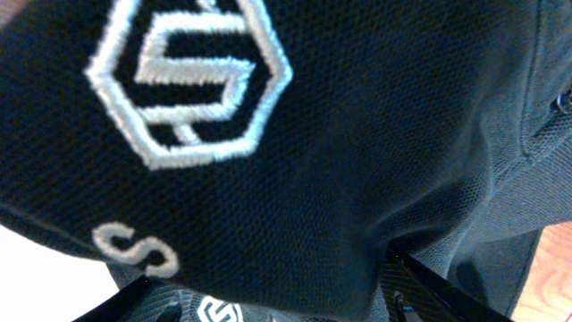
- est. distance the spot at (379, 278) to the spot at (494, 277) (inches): 5
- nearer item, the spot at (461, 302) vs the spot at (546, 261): spot at (461, 302)
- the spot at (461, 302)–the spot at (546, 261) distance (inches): 15
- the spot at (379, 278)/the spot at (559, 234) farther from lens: spot at (559, 234)
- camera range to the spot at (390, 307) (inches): 4
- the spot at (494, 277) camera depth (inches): 7
